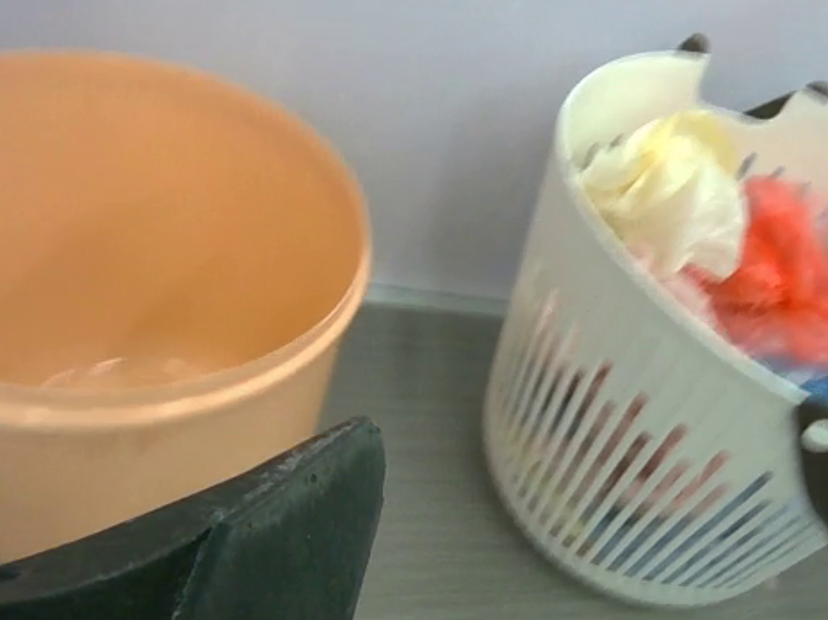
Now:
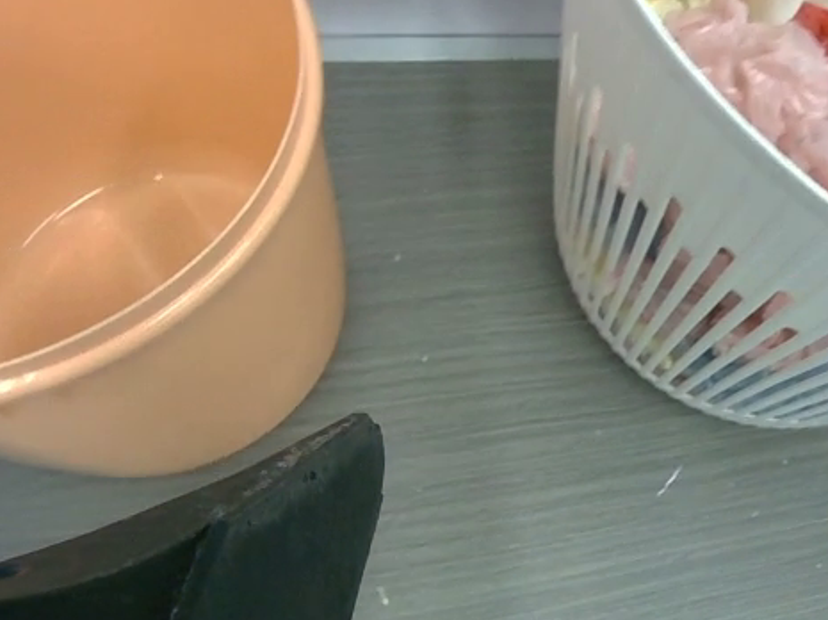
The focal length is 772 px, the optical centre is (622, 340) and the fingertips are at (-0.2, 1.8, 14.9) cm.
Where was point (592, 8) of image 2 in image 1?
[553, 238]
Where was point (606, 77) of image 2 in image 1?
[561, 281]
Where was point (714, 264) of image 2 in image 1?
[629, 412]
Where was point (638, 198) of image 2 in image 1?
[576, 369]
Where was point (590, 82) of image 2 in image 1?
[548, 288]
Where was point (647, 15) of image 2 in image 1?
[599, 233]
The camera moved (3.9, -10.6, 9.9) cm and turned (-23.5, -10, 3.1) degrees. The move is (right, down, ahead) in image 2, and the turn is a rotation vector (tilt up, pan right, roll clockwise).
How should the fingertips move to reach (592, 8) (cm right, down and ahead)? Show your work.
Match in image 1: (553, 238)
Lens distortion: small
With the camera's turn undone = (553, 238) rotated by (23.5, 10, -3.1) degrees = (674, -124)
Parallax in y = -124 − 8 = -132 px
Pixels from centre = -124 − 340 = -464 px
Depth = (focal length × move down − pixels from centre × move ahead) / parallax = (772 × (-10.6) − (-464) × 9.9) / (-132) = (-8183.2 − (-4593.6)) / (-132) = -3589.6 / (-132) = 27.2 cm
Right of the camera = (x − centre x) × depth / focal length = (592 − 622) × 27.2 / 772 = -1.1 cm
Down from the camera = (y − centre y) × depth / focal length = (8 − 340) × 27.2 / 772 = -11.7 cm
Offset = (right, down, depth) − fingertips = (-1.1, -11.7, 27.2) − (-0.2, 1.8, 14.9) = (-0.9, -13.5, 12.3) cm
Would the fingertips close on that exact spot? no
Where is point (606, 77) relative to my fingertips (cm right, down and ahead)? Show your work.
Match in image 1: (561, 281)
Lens distortion: small
With the camera's turn undone = (561, 281) rotated by (23.5, 10, -3.1) degrees = (686, -69)
Parallax in y = -69 − 77 = -146 px
Pixels from centre = -69 − 340 = -409 px
Depth = (focal length × move down − pixels from centre × move ahead) / parallax = (772 × (-10.6) − (-409) × 9.9) / (-146) = (-8183.2 − (-4049.1)) / (-146) = -4134.1 / (-146) = 28.3 cm
Right of the camera = (x − centre x) × depth / focal length = (606 − 622) × 28.3 / 772 = -0.6 cm
Down from the camera = (y − centre y) × depth / focal length = (77 − 340) × 28.3 / 772 = -9.6 cm
Offset = (right, down, depth) − fingertips = (-0.6, -9.6, 28.3) − (-0.2, 1.8, 14.9) = (-0.4, -11.4, 13.4) cm
Would the fingertips close on that exact spot? no
